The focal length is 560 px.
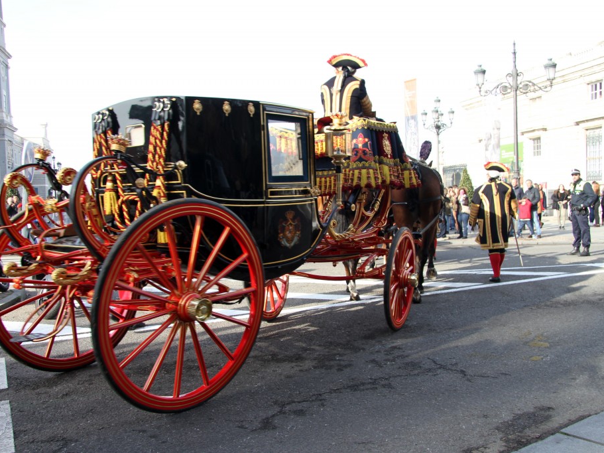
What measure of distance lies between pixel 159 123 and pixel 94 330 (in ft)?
5.07

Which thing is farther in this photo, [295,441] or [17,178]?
[17,178]

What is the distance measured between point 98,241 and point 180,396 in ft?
3.63

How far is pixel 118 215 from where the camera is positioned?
414 centimetres

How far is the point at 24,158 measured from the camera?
5860 millimetres

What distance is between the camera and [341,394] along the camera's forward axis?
3.97m

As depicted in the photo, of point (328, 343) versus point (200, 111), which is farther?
point (328, 343)

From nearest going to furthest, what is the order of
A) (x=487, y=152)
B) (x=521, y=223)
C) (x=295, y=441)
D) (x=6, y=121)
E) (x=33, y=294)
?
1. (x=295, y=441)
2. (x=33, y=294)
3. (x=521, y=223)
4. (x=487, y=152)
5. (x=6, y=121)

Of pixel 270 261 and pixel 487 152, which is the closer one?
pixel 270 261

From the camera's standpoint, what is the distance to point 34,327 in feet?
13.9

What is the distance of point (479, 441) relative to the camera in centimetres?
320

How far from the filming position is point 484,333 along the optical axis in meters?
5.60

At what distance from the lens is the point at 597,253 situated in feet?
41.5

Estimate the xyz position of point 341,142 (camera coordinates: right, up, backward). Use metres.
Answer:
(0.41, 0.88, -5.87)

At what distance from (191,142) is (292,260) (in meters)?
1.31

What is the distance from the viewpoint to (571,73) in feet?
117

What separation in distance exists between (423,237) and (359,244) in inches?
102

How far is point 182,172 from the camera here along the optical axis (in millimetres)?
3797

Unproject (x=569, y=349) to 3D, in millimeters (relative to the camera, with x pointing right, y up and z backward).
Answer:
(2410, -1106, -4977)

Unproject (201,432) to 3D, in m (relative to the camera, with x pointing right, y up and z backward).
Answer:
(-0.60, -1.24, -3.36)

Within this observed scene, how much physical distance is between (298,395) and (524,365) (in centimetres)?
195

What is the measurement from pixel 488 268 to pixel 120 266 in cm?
871

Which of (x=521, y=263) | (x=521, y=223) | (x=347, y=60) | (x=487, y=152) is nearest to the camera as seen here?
(x=347, y=60)
